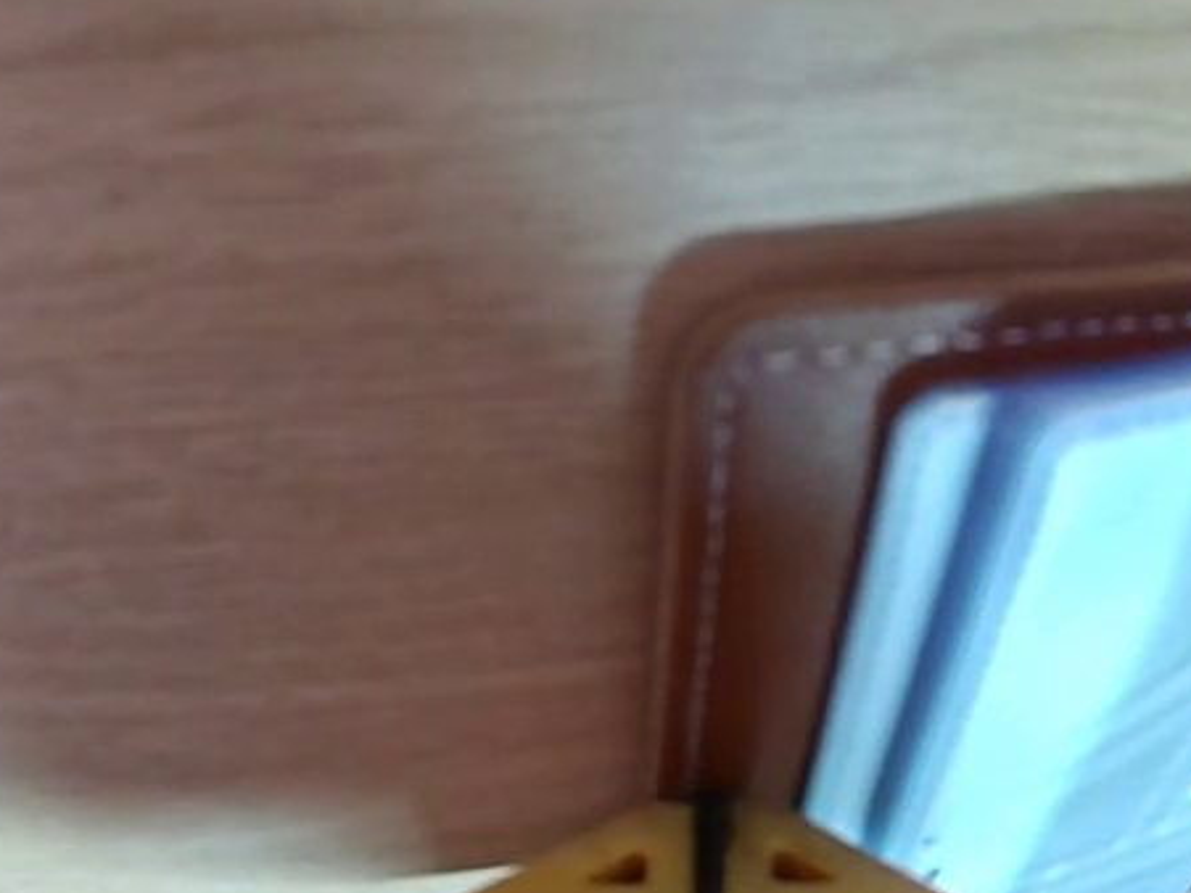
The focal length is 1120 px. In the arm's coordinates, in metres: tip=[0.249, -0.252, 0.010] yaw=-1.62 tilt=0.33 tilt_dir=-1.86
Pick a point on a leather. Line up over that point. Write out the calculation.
Leather: at (793, 368)
Where the gripper would land: (698, 807)
Gap right in the image ≈ 0.004 m
Gap up in the image ≈ 0.051 m
Image right, in the arm's axes = (cos(yaw), sin(yaw)) = (cos(-1.62), sin(-1.62)) = (-0.049, -0.999)
Image up, in the arm's axes = (-sin(yaw), cos(yaw)) = (0.999, -0.049)
Move = gap right · image right + gap up · image up = 0.004 · (-0.049, -0.999) + 0.051 · (0.999, -0.049) = (0.051, -0.006) m
New position = tip + move = (0.249, -0.252) + (0.051, -0.006) = (0.300, -0.258) m
Distance to move = √(0.051² + (-0.006)²) = 0.051 m
Lined up before the move (within 0.02 m)? 0.051 ≥ 0.02, so no
